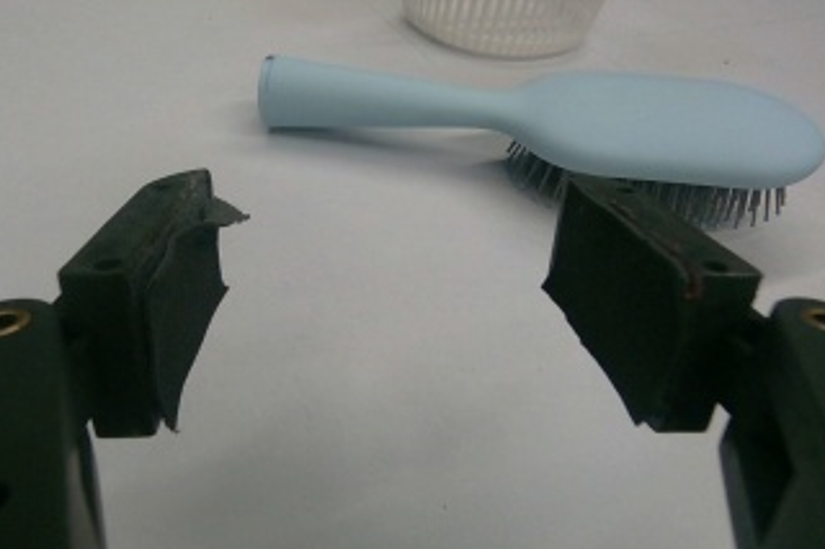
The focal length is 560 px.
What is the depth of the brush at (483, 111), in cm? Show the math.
True size ≈ 21.7 cm
Edges: (260, 71), (813, 172)
Size in the image = √((813 - 260)² + (172 - 71)²) = 562 px
Distance = focal length × true size / size in the image = 560 × 21.7 / 562 = 21.6 cm
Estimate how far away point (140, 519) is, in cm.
12.8
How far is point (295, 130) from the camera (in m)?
0.255
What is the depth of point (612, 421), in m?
0.161
